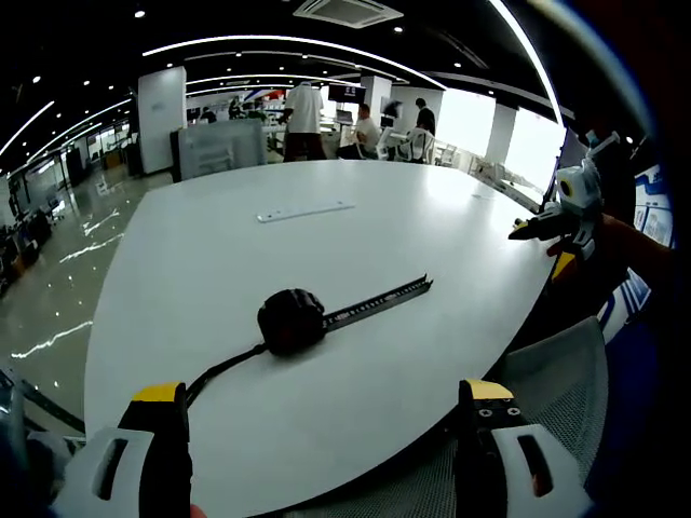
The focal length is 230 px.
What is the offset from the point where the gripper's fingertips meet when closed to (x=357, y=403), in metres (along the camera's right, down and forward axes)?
(0.029, 0.107, 0.140)

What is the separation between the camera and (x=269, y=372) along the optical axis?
27.6 cm

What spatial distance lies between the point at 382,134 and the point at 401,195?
3.10 meters

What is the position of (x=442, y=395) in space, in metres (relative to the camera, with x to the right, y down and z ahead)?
(0.154, 0.173, 0.262)

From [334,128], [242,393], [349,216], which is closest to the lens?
[242,393]

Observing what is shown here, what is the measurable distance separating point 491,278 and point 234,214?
2.325 feet

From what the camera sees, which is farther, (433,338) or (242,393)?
(433,338)

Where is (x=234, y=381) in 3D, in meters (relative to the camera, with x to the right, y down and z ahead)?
(-0.128, 0.144, 0.259)

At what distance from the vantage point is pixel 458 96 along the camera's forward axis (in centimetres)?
377.8

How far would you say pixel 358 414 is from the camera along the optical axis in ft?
0.80

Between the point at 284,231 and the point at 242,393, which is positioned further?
the point at 284,231

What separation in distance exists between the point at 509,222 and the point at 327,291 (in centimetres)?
99.7

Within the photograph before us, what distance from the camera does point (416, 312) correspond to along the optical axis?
14.98 inches

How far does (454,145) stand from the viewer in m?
4.37

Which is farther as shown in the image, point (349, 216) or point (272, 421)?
point (349, 216)

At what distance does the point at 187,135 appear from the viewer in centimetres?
82.4

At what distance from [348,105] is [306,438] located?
4.77 m

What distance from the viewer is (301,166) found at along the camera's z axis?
1.00m

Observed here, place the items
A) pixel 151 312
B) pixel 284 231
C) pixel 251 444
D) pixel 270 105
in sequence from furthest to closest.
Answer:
1. pixel 270 105
2. pixel 284 231
3. pixel 151 312
4. pixel 251 444

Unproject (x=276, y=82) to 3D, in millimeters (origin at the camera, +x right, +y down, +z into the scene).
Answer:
(-1632, -5605, 4915)

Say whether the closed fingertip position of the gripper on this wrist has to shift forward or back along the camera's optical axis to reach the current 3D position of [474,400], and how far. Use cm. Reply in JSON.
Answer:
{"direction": "back", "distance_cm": 4.1}

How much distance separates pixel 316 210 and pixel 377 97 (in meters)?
6.03

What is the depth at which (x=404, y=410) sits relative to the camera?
248mm

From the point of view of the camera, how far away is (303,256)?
47.0cm

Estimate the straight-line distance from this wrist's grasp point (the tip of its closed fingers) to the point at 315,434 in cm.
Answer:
17.0

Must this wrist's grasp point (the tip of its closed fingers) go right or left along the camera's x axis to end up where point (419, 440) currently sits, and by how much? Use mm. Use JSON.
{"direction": "right", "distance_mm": 108}

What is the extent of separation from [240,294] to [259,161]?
3.197 feet
